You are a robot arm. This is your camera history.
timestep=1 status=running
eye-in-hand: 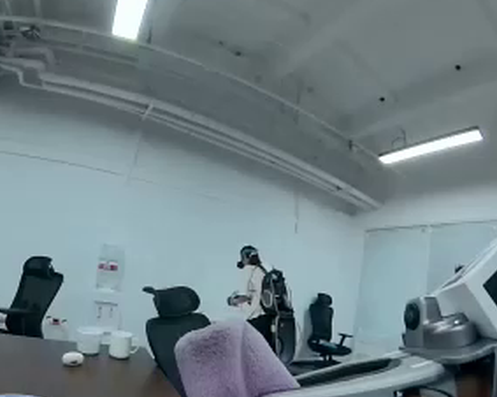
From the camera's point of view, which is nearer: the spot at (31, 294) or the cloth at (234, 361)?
Of the spot at (31, 294) and the cloth at (234, 361), nearest the camera position is the cloth at (234, 361).
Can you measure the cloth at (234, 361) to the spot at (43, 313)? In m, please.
In the real scene, the cloth at (234, 361) and the spot at (43, 313) are separated by 2.20 meters, point to point.
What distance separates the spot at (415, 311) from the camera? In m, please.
The depth of the spot at (415, 311) is 0.17 meters.
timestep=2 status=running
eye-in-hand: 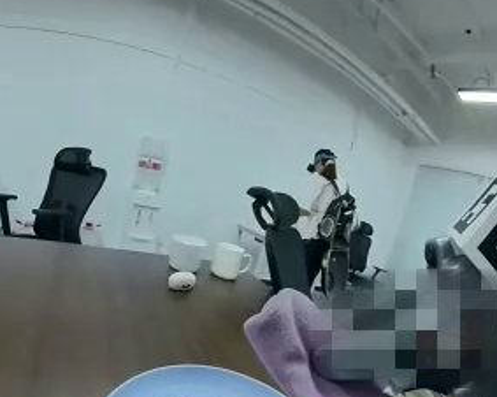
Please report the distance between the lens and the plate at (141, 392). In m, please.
The z-distance from the camera to the plate at (141, 392) is 0.21 meters.
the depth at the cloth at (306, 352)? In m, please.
Looking through the camera, the cloth at (306, 352) is about 0.18 meters away.
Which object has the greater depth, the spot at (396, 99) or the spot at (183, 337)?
In terms of distance to the camera, between the spot at (396, 99) and the spot at (183, 337) the larger belongs to the spot at (396, 99).
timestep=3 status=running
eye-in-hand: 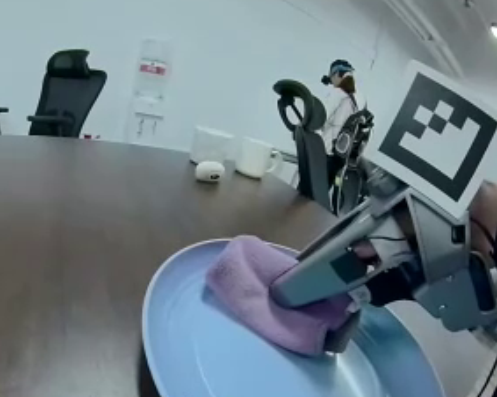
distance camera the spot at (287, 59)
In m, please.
The spot at (287, 59) sits 3.02 meters from the camera.
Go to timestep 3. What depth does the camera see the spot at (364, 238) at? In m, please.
The camera is separated from the spot at (364, 238) by 0.17 meters.
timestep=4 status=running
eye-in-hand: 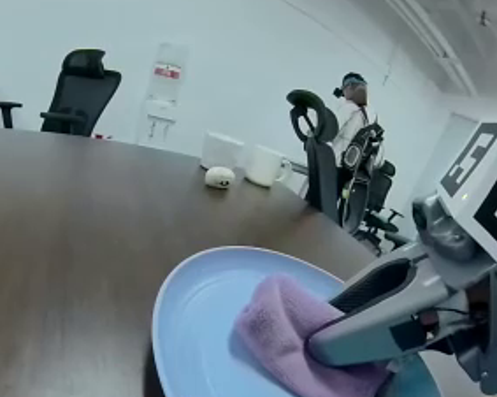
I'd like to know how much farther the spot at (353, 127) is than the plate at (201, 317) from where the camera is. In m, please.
Depth-wise, the spot at (353, 127) exceeds the plate at (201, 317) by 2.15 meters.
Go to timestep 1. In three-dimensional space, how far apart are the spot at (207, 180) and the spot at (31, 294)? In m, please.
In the real scene, the spot at (207, 180) and the spot at (31, 294) are separated by 2.72 meters, point to point.
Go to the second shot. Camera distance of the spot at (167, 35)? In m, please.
From where the picture was taken, the spot at (167, 35) is about 2.70 meters away.
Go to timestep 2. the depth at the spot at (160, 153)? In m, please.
From the look of it, the spot at (160, 153) is 2.65 meters from the camera.
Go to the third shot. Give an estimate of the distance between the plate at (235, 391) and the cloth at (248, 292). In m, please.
As the crow flies, the plate at (235, 391) to the cloth at (248, 292) is 0.08 meters.
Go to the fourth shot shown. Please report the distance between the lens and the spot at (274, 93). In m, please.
The range from the camera to the spot at (274, 93) is 2.93 meters.
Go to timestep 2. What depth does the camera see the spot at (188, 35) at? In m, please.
In camera coordinates, the spot at (188, 35) has a depth of 2.82 meters.
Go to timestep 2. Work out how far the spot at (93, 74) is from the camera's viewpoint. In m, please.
Seen from the camera, the spot at (93, 74) lies at a depth of 2.32 meters.
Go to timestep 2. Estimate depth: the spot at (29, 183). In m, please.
The spot at (29, 183) has a depth from the camera of 2.01 meters.
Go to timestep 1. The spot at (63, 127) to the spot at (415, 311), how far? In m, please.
Going straight from the spot at (63, 127) to the spot at (415, 311) covers 3.71 meters.
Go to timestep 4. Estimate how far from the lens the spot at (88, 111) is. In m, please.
Measured from the camera, the spot at (88, 111) is 1.50 meters away.
